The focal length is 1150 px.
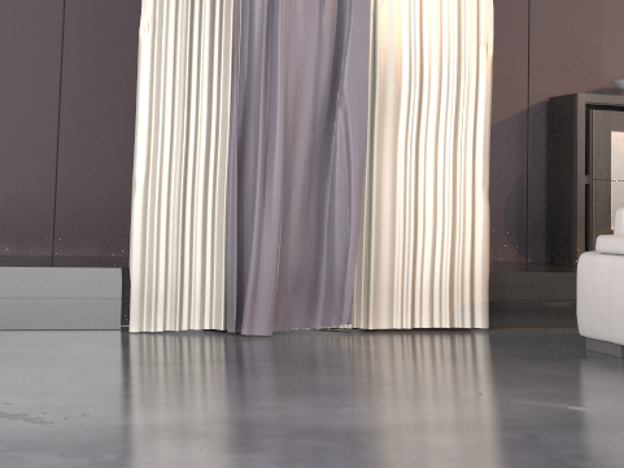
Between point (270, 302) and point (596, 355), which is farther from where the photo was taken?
point (270, 302)

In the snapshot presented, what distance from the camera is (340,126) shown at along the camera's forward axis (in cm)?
573

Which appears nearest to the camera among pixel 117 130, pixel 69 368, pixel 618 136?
pixel 69 368

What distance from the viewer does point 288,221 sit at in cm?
565

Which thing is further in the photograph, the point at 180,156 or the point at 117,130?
the point at 117,130

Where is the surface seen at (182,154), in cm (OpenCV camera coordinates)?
(-63, -39, 559)

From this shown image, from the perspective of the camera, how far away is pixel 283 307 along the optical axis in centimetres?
569

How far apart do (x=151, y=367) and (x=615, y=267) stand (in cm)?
211

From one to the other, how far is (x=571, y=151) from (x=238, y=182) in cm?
256

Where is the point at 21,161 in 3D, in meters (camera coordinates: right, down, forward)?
(-1.65, -0.41, 6.50)

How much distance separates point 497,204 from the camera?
741 cm

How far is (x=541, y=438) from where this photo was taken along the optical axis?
3300 millimetres

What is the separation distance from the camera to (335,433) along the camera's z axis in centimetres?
328

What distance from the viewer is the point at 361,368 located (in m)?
4.58

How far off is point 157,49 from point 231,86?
41 cm

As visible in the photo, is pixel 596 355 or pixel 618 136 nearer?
pixel 596 355

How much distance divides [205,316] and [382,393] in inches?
72.6

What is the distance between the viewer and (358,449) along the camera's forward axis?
3085mm

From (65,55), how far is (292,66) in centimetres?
166

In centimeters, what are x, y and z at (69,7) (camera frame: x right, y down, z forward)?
(-141, -131, 655)

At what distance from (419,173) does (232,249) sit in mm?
1105

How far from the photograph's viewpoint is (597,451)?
3147mm

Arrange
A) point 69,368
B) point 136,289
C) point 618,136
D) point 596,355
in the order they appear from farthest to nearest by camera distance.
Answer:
point 618,136
point 136,289
point 596,355
point 69,368
